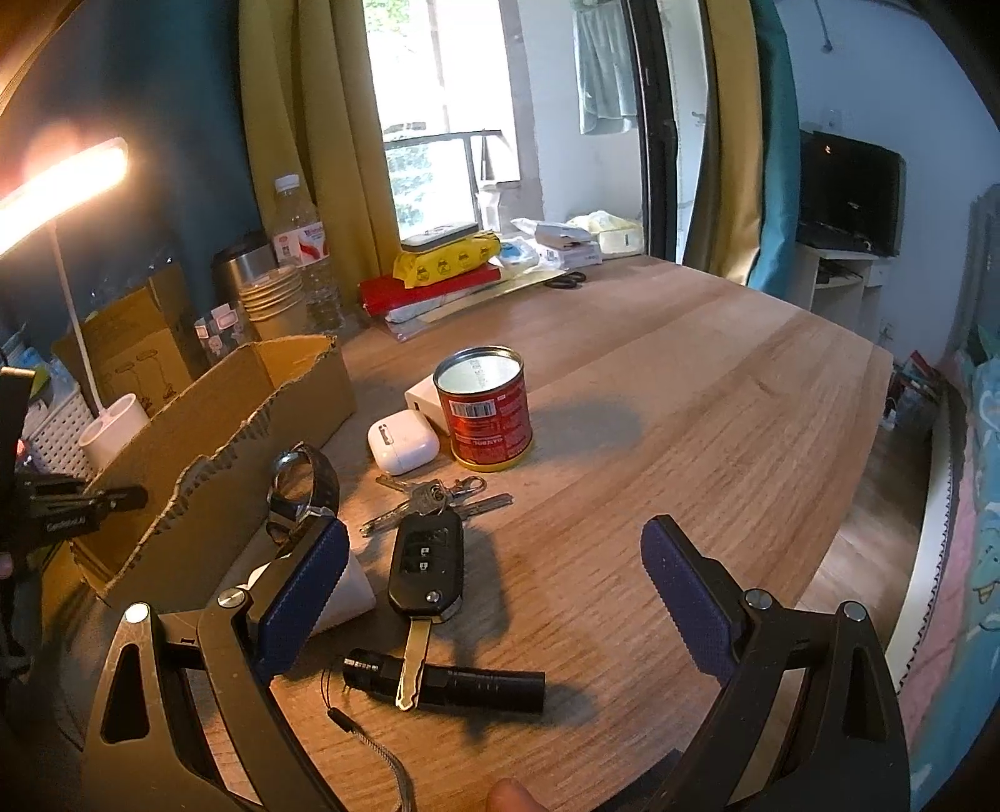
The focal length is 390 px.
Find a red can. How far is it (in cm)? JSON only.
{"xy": [480, 381], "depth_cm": 21.8}
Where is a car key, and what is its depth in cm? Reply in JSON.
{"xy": [429, 553], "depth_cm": 17.6}
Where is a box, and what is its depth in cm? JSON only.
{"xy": [206, 466], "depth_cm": 17.3}
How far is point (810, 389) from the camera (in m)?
0.25
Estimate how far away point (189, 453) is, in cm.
24.2
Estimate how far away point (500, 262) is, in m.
0.51
